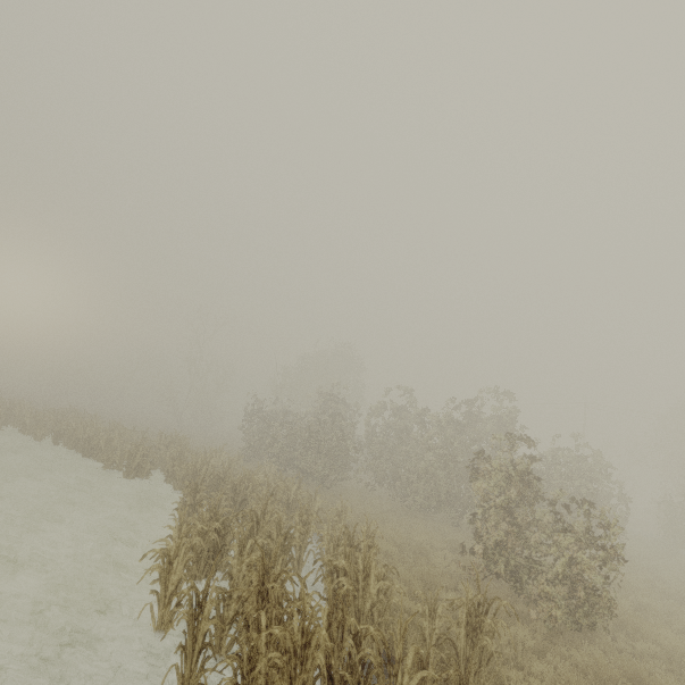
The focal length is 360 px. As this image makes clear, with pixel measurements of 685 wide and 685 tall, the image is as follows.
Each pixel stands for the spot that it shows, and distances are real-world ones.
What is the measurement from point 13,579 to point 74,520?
4.22 meters

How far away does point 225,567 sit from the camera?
8.74 metres

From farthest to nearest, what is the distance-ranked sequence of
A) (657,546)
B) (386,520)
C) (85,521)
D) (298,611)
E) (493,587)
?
(657,546) → (386,520) → (85,521) → (493,587) → (298,611)

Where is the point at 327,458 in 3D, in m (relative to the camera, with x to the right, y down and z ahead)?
(-0.90, 7.06, 21.78)

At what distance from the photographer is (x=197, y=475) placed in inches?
581

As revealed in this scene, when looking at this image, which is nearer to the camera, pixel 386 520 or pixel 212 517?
pixel 212 517

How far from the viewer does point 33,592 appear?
737 centimetres

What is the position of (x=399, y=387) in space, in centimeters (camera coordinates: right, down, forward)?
(368, 306, 2368)

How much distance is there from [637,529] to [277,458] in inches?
1280

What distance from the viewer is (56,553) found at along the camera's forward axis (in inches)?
361

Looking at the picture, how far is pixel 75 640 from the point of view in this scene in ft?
20.2

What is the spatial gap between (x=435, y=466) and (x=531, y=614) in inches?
355

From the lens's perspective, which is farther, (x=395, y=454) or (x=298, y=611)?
(x=395, y=454)

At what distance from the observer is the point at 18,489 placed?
13472mm

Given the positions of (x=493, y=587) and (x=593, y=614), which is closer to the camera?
(x=593, y=614)

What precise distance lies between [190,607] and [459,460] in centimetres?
1545

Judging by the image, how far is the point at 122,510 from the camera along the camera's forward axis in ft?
43.3

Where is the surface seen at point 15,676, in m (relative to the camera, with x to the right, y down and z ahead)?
(-4.78, 4.90, 5.21)

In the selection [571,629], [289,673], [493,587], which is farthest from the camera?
[493,587]
